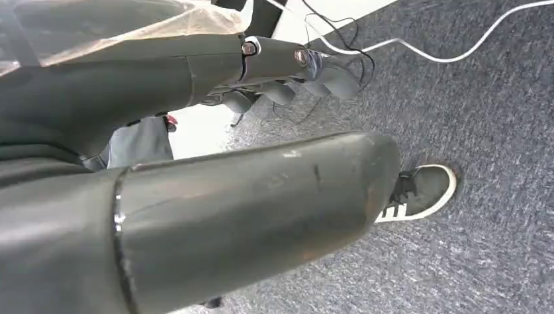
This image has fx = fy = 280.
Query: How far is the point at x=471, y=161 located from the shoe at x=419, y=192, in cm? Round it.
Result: 11 cm
